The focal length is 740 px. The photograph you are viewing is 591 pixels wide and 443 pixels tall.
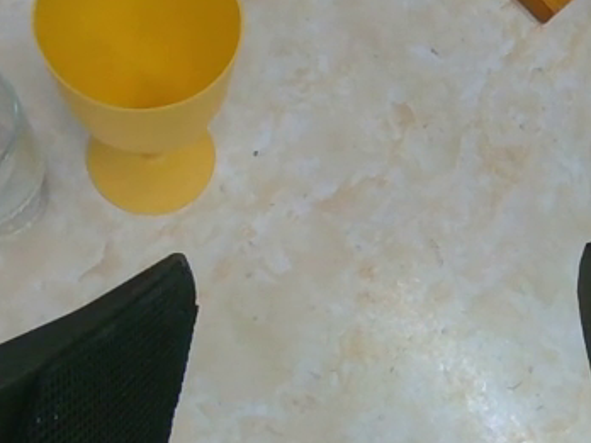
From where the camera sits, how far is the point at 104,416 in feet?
0.347

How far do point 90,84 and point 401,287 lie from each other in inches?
8.68

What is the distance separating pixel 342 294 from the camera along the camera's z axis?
0.459 meters

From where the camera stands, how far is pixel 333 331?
1.484ft

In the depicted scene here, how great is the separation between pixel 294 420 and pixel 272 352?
41 millimetres

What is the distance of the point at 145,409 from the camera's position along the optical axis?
4.79 inches

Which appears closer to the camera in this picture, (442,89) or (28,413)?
(28,413)

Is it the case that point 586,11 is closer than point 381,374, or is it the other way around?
point 381,374

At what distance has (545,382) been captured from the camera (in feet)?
1.511

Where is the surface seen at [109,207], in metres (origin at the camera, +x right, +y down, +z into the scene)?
(-0.108, -0.009, 0.455)

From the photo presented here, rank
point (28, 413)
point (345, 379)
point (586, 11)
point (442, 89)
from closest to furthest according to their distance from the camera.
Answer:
point (28, 413) < point (345, 379) < point (442, 89) < point (586, 11)

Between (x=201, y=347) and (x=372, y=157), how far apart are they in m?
0.163

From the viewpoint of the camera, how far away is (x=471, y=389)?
45.4 cm

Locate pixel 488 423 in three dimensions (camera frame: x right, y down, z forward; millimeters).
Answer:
(120, 125, 449)

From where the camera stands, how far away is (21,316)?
0.432m

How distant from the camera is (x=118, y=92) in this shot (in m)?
0.397

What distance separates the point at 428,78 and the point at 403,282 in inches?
5.86

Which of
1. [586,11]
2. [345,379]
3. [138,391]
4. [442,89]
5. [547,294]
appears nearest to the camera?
[138,391]

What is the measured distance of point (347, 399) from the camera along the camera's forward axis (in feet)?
1.451

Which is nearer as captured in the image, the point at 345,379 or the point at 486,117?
the point at 345,379

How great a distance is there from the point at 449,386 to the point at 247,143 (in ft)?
0.652

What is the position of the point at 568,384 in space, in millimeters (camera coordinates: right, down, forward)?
(177, 106, 463)

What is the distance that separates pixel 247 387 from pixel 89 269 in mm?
114
